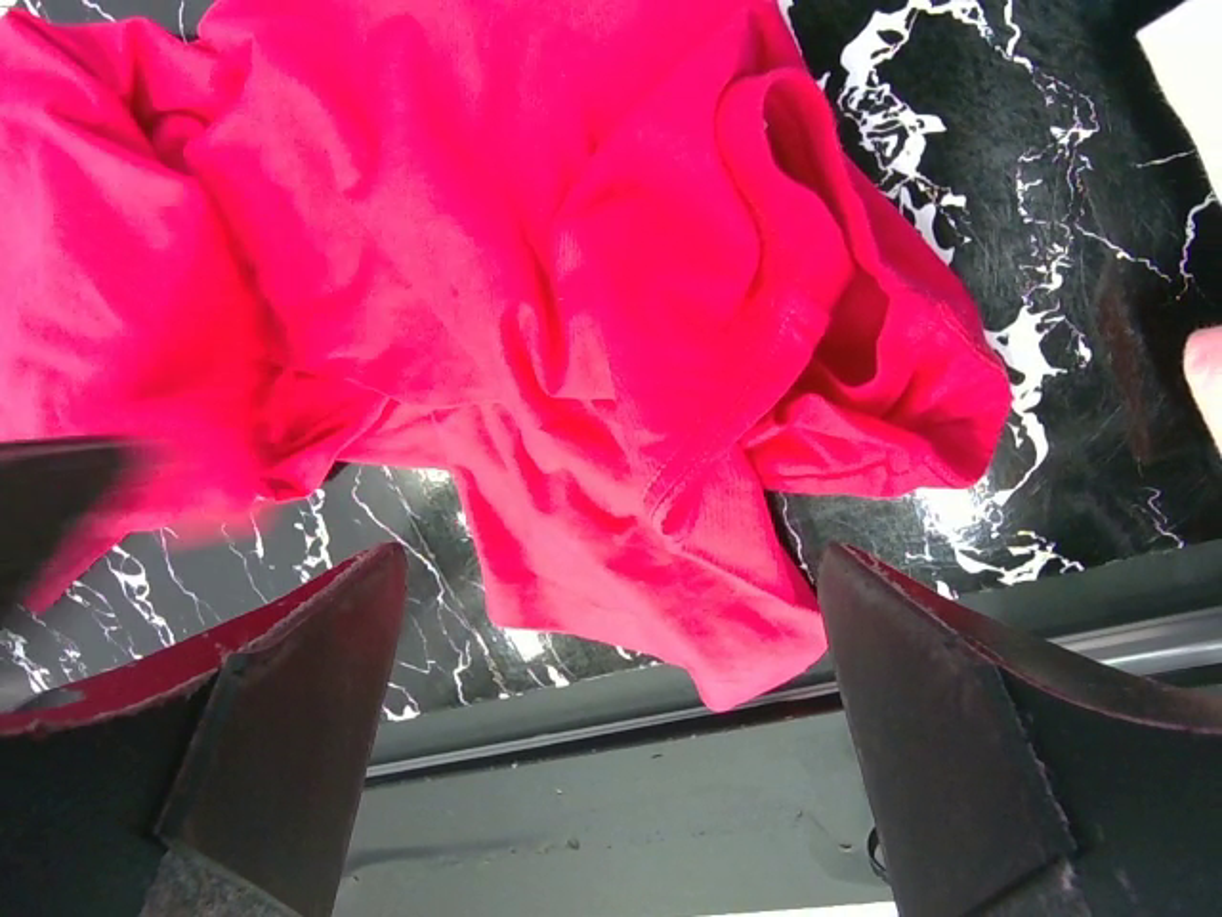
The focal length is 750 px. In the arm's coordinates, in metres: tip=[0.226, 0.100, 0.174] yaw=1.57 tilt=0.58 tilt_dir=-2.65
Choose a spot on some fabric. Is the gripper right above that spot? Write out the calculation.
Fabric: at (562, 253)
Going straight down, the gripper lands at: (706, 419)
Offset right in the picture ≈ -0.058 m
Offset up in the picture ≈ 0.048 m
Picture right, in the arm's axes = (cos(yaw), sin(yaw)) = (cos(1.57), sin(1.57)) = (0.001, 1.000)
Picture up, in the arm's axes = (-sin(yaw), cos(yaw)) = (-1.000, 0.001)
Move = offset right × picture right + offset up × picture up = -0.058 × (0.001, 1.000) + 0.048 × (-1.000, 0.001) = (-0.048, -0.058) m
Target = tip + move = (0.226, 0.100) + (-0.048, -0.058) = (0.178, 0.042) m
Distance to move = √((-0.048)² + (-0.058)²) = 0.075 m
Lined up (within 0.02 m)? 0.075 ≥ 0.02, so no
